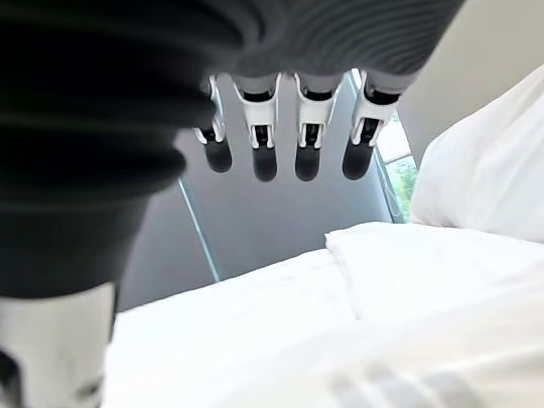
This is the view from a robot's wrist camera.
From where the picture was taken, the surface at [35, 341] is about 0.059 metres away.
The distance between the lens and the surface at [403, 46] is 0.082 metres.
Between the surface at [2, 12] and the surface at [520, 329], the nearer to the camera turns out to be the surface at [2, 12].
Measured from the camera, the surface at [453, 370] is 0.149 metres away.
